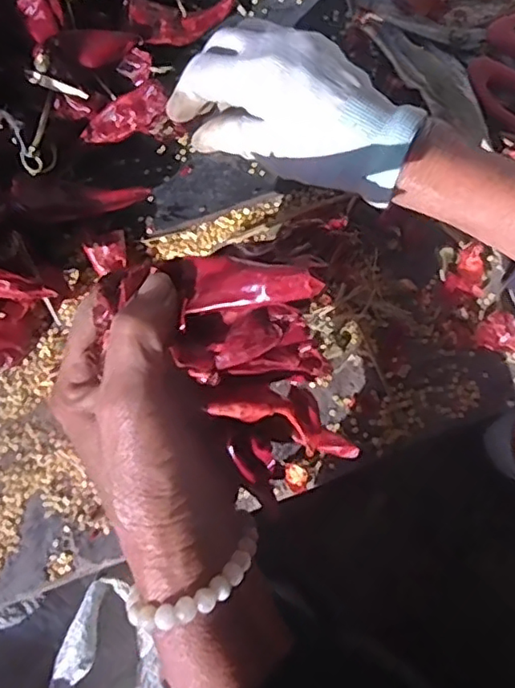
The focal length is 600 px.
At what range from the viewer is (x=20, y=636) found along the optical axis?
0.52 meters

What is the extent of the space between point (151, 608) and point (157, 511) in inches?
1.42

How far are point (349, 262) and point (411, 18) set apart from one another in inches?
7.86

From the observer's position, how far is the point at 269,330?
24.4 cm

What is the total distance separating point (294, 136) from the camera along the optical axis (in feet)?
1.02

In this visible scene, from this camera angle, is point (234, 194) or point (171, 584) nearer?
point (171, 584)

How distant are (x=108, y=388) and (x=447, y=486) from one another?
0.66m

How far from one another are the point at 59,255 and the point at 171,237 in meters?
0.08

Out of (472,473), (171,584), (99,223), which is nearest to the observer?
(171,584)

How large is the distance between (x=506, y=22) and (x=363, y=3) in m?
0.10

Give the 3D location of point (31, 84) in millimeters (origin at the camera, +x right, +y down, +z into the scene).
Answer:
(-153, -176, 382)

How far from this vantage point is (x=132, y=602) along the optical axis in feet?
0.83

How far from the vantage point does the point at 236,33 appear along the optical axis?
0.32 metres

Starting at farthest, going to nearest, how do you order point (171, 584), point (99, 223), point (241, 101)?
point (99, 223) > point (241, 101) > point (171, 584)

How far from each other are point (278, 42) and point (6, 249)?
0.652 ft

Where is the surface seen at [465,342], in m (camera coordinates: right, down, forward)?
(0.127, -0.003, 0.386)

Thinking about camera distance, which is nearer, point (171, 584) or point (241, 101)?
point (171, 584)

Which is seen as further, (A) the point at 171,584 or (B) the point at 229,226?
(B) the point at 229,226

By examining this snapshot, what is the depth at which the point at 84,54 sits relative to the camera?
39.2cm

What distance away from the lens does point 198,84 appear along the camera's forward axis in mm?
313

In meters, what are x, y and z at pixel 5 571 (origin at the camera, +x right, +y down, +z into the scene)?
(-0.143, 0.127, 0.351)

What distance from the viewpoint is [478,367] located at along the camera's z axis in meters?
0.39

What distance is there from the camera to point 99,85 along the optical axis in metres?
0.40
